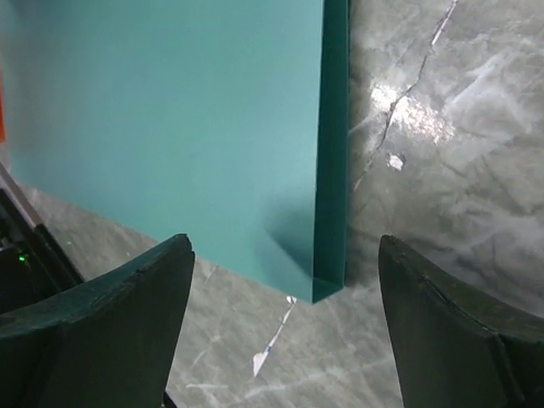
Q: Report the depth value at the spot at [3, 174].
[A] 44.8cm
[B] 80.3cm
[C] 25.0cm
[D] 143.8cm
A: [A] 44.8cm
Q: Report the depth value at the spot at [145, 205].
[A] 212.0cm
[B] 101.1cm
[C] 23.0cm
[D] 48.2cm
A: [C] 23.0cm
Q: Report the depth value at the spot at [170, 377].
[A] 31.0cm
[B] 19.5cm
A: [A] 31.0cm
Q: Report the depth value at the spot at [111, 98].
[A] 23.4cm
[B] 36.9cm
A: [A] 23.4cm
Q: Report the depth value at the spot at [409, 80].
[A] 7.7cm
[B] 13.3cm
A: [B] 13.3cm
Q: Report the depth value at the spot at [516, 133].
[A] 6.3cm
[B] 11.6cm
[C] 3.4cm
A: [B] 11.6cm
